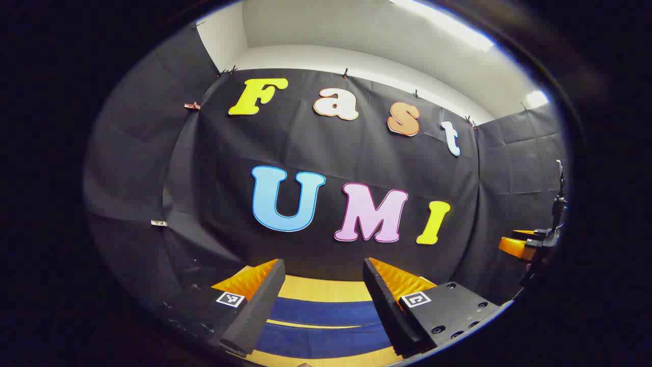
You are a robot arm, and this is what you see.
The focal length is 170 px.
From this vantage point, how far off is pixel (x=328, y=155)? Roughly is fine. Tell me briefly.
About 69 centimeters.
From this vantage point, how far off is pixel (x=377, y=128)? Roughly is fine. Tell me briefly.
About 70 centimeters.
From this vantage point, how far off is pixel (x=441, y=241)? Roughly is fine. Tell me briefly.
About 71 centimeters.
From this vantage point, how far off is pixel (x=347, y=183)? Roughly is fine. Tell me briefly.
About 69 centimeters.
From this vantage point, how far off is pixel (x=323, y=95)? Roughly is fine. Tell me briefly.
About 70 centimeters.
From this vantage point, how far off is pixel (x=256, y=223)? Roughly is fine. Tell me briefly.
About 67 centimeters.
Length of the straight line joining pixel (x=323, y=95) and pixel (x=328, y=155)? Roughly is fine. Tell me briefly.
Around 36 centimeters, point to point.
